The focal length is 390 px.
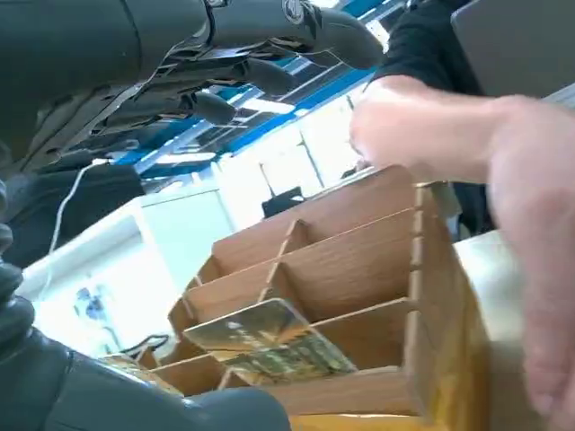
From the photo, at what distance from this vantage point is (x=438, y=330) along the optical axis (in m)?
0.184

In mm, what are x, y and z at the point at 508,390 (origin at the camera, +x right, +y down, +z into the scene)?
(134, 107, 232)

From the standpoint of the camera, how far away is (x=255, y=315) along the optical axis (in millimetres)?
146

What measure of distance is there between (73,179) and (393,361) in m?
0.674

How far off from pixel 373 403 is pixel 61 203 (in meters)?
0.687

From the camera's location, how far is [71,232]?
2.247 ft

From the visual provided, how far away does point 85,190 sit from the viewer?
0.704 meters

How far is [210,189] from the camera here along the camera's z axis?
2.389 feet

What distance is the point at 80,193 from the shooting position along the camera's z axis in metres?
0.697

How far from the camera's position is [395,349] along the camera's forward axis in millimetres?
183

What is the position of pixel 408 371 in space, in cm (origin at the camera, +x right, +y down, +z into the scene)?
(4.5, 5.8, 14.3)

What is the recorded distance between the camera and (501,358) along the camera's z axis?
26.4 cm

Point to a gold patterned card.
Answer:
(274,341)
